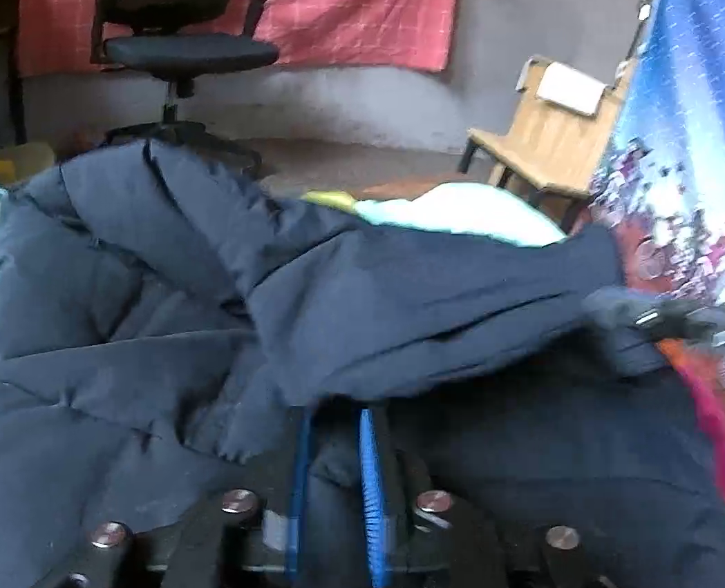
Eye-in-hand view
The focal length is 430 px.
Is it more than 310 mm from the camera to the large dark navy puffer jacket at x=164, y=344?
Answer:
no
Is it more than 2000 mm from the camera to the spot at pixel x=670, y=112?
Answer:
no
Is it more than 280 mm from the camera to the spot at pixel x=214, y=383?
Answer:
no
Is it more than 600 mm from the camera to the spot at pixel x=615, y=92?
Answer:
yes
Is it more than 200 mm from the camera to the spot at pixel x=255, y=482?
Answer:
no
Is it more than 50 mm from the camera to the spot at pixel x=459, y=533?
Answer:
yes
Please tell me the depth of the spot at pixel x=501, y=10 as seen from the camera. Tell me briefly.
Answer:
In this image, the depth of the spot at pixel x=501, y=10 is roughly 1746 mm.
